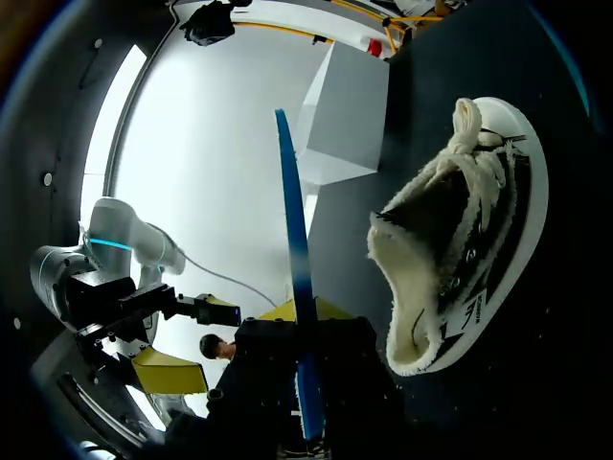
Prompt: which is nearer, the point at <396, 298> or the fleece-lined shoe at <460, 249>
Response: fleece-lined shoe at <460, 249>

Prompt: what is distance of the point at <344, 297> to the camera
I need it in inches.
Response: 15.2

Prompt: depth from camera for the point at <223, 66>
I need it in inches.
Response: 49.5

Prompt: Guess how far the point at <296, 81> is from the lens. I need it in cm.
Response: 141.2

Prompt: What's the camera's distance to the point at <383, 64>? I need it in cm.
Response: 32.9

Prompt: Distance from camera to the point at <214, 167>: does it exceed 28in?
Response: Yes

